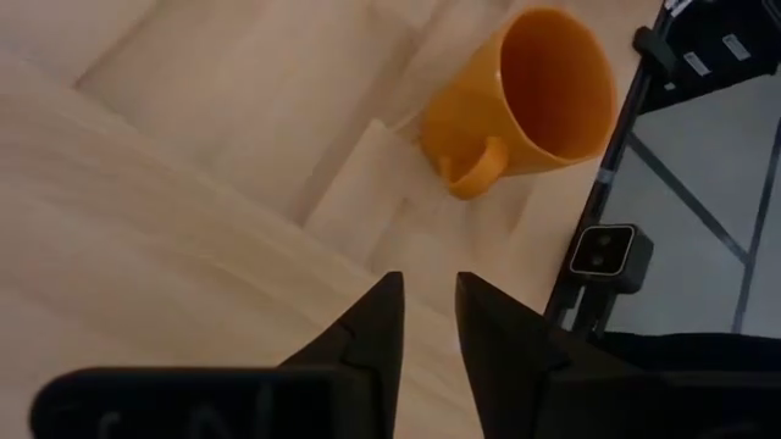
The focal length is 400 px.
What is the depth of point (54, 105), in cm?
16.3
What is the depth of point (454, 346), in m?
0.24
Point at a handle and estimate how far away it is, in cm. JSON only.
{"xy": [478, 178], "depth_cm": 21.1}
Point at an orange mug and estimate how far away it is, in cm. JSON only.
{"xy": [546, 105], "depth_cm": 26.5}
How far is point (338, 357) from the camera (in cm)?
6.1
